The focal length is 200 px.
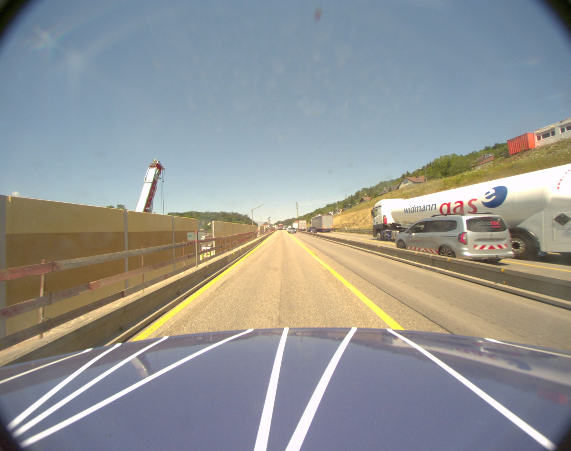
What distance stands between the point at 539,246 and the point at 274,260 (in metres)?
9.88

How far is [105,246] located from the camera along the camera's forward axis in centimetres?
1002

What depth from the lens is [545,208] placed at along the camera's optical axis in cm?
682

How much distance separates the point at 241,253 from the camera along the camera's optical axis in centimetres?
1100

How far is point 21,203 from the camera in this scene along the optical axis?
22.5ft

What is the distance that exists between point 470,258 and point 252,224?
55.0 meters

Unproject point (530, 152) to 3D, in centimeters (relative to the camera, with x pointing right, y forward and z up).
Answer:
(3752, 3087, 1156)

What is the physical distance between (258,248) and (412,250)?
1053 centimetres

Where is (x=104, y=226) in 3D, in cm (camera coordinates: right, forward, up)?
(-912, 1005, 8)

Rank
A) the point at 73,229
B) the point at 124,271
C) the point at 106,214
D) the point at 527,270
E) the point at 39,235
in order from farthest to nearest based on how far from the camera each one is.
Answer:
the point at 124,271 > the point at 106,214 > the point at 73,229 > the point at 39,235 > the point at 527,270

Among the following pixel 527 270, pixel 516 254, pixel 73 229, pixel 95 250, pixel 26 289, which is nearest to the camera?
pixel 26 289

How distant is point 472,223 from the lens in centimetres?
646

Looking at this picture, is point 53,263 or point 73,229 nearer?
point 53,263

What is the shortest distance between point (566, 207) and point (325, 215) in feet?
123

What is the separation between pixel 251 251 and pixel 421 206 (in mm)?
11567

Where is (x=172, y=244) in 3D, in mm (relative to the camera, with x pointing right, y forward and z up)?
(-9132, 16056, -1381)

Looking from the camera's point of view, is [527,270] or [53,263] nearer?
[527,270]

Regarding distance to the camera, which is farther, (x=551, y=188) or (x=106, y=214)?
(x=106, y=214)

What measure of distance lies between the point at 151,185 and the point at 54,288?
17114 mm

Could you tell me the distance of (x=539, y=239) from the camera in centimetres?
696

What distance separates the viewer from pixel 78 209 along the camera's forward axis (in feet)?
28.8

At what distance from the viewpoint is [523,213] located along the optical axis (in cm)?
746

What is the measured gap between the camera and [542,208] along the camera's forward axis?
22.6 feet
